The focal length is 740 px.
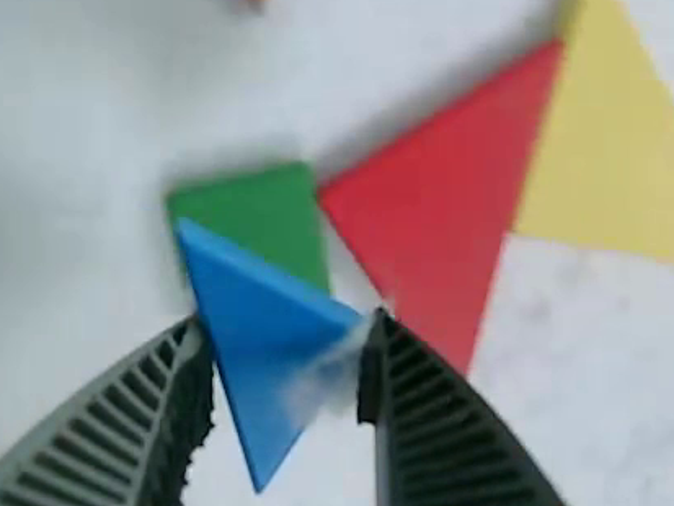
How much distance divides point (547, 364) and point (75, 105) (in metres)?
0.133

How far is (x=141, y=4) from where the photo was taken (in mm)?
160

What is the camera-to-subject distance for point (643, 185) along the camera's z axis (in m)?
0.180

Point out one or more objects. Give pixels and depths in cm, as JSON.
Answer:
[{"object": "light blue triangle", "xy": [250, 315], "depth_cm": 12.4}]

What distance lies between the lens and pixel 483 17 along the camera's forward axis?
171 mm

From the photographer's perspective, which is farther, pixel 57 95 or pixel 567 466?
pixel 567 466

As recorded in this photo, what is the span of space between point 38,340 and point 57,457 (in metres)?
0.096

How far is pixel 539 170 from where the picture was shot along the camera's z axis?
6.90 inches

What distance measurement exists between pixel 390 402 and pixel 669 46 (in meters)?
0.119

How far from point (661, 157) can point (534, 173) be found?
0.029 m

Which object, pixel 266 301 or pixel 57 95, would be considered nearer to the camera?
pixel 266 301

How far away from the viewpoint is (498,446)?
102 millimetres

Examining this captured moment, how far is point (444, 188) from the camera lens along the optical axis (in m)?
0.174

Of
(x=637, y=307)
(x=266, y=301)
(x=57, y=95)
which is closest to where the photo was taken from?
(x=266, y=301)

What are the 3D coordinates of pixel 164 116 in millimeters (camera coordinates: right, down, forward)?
(-40, -32, 168)

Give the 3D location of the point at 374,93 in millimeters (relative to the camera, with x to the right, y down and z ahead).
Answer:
(9, -37, 173)

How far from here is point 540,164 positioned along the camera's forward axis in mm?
175

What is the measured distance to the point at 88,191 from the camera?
17.1cm
